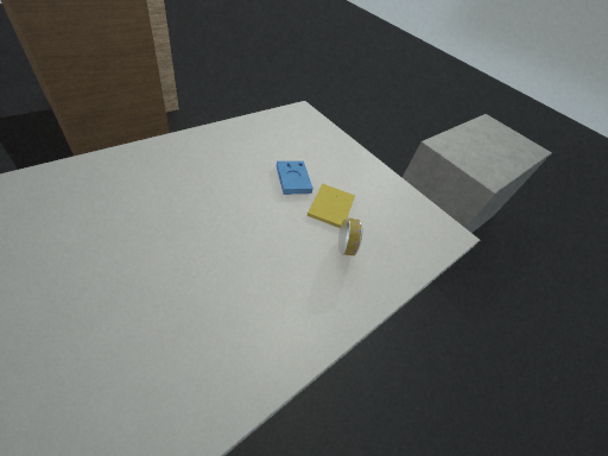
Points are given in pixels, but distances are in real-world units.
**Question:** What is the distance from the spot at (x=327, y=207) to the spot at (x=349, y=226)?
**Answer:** 14.5 centimetres

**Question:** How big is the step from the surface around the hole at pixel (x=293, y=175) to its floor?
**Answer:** 0.5 centimetres

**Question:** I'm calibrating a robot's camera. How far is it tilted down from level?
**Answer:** 49°

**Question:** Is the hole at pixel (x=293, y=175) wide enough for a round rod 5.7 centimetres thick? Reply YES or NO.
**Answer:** NO

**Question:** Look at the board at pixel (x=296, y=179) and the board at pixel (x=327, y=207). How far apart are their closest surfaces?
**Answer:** 1.5 centimetres

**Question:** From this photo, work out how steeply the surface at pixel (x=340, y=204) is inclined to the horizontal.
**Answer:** 0°

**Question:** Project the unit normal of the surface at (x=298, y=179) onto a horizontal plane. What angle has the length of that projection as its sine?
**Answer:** 6°

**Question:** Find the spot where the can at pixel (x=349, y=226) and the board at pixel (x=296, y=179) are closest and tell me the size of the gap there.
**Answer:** 14.7 centimetres

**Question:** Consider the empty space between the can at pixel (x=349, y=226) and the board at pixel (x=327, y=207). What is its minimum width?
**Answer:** 2.3 centimetres

